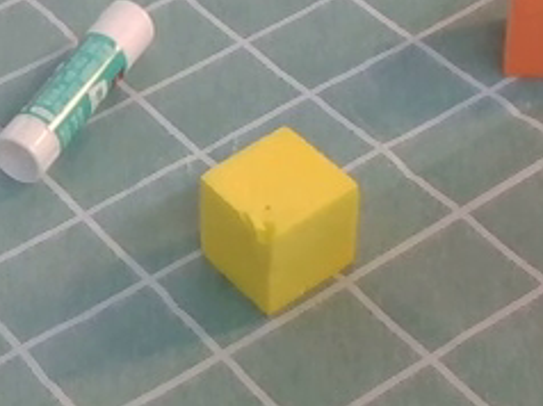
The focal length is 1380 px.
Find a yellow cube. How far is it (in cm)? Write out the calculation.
Position in the image: (279, 206)
Edges: (211, 261), (349, 175)
Apparent size = √((349 - 211)² + (261 - 175)²) = 163 px
Physical size ≈ 5.1 cm
Depth = focal length × physical size / apparent size = 1380 × 5.1 / 163 = 43.2 cm
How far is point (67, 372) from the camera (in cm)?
42.3
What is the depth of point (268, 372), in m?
0.417
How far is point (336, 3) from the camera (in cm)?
53.4
